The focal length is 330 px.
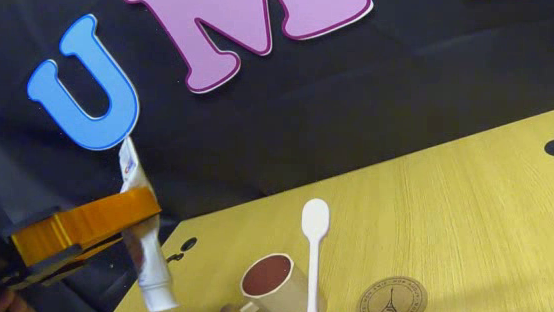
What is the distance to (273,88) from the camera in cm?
55.8

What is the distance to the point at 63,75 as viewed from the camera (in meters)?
0.58

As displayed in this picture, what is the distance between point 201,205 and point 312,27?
0.56m

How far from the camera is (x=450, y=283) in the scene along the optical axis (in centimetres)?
30.5

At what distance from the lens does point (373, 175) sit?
61.6cm

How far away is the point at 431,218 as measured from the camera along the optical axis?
0.42 metres

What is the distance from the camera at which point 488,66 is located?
45.2 cm

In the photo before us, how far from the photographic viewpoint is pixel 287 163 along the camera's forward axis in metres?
0.67

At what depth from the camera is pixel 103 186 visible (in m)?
0.78

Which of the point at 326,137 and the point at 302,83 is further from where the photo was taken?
the point at 326,137

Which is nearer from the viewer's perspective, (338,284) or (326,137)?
(338,284)

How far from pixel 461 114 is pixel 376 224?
0.941ft

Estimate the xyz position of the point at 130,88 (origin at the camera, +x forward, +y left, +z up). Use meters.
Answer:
(0.585, 0.293, 0.157)

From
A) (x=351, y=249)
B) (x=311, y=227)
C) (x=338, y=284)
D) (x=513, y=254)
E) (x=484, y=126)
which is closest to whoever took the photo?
(x=311, y=227)

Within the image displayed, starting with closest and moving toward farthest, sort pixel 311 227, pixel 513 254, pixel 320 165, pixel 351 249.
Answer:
pixel 311 227, pixel 513 254, pixel 351 249, pixel 320 165

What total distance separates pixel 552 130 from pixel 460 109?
18.7 centimetres

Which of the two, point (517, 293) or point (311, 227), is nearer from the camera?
point (311, 227)

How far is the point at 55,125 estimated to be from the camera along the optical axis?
2.177ft

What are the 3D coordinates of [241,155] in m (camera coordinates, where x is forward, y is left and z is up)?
(0.669, 0.074, 0.002)

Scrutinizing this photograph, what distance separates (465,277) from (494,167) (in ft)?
0.78

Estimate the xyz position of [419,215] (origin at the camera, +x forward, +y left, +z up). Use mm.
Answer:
(443, -214, -99)

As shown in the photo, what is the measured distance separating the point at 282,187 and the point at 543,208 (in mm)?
531

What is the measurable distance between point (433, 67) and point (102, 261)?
113.2 cm
